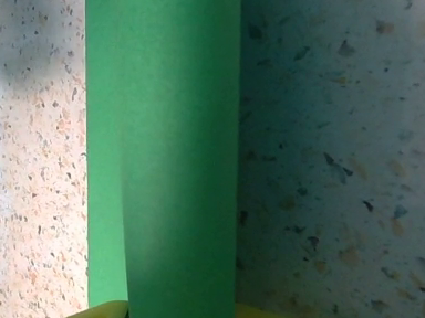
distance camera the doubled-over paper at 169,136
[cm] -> That's 5.7 centimetres.
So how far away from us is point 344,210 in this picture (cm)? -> Around 8.7 centimetres.
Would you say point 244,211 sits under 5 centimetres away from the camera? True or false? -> False.
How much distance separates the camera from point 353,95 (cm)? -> Estimated at 8.4 centimetres.
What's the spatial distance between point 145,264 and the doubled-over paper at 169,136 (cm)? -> I'd say 1.9 centimetres.
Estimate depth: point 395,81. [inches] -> Roughly 3.1 inches from the viewpoint.
